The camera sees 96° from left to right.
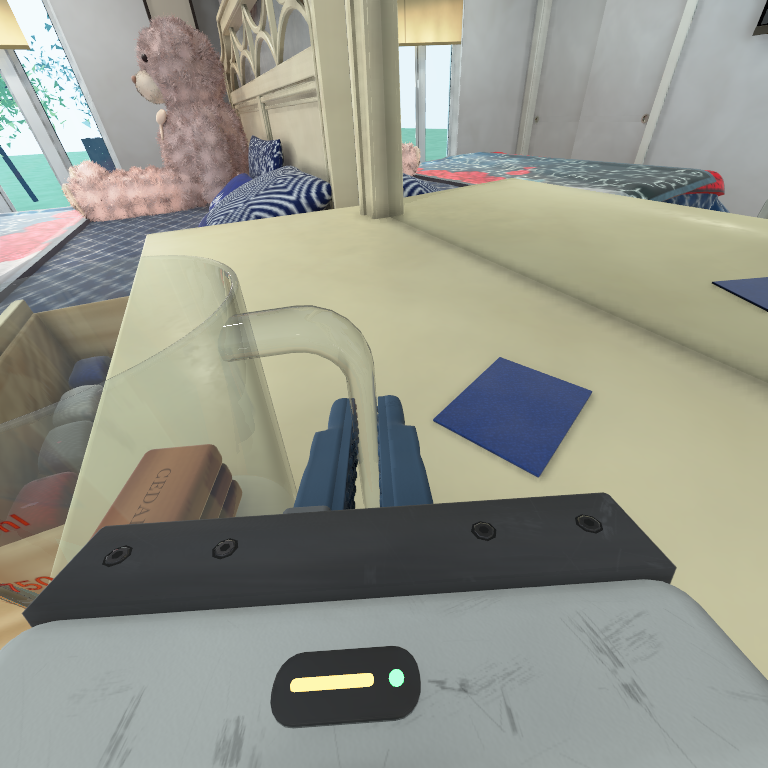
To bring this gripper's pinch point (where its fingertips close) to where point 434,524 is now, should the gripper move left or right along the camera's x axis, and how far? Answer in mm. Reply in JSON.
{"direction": "right", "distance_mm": 18}

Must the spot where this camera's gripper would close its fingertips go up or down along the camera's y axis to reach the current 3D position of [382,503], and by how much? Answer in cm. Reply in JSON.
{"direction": "down", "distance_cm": 1.8}

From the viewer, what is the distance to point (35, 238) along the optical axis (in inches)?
61.79

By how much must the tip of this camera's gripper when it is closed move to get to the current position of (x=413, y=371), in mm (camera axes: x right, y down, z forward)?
(37, -27, 182)

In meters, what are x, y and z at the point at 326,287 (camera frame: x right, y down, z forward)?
(-0.088, -0.147, 0.524)

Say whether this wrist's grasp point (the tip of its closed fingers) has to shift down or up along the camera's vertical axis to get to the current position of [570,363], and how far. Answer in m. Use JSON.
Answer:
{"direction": "up", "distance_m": 0.036}

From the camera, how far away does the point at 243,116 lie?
2.21 metres

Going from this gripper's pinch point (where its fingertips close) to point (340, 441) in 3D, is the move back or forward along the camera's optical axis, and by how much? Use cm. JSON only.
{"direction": "back", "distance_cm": 4.0}

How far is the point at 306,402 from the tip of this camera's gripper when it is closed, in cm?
16.3

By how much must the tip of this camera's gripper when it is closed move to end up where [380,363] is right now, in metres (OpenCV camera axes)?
(0.004, -0.036, 0.196)

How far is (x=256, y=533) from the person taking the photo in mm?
70

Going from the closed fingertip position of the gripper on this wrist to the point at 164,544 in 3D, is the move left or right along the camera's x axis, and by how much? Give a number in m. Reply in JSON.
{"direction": "left", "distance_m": 0.036}

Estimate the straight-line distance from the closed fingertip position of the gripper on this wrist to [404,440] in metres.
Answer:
0.04

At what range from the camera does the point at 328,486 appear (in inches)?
3.96

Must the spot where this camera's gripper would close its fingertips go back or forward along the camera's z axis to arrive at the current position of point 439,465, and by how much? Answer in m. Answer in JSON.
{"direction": "forward", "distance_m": 0.089}

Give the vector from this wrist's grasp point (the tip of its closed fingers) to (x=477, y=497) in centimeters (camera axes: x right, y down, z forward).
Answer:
(7.0, 6.1, 6.7)

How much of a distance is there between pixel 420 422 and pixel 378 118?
75.5cm

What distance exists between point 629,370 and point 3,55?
11.911 ft

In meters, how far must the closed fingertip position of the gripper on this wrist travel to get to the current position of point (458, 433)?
0.13

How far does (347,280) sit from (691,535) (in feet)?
1.60
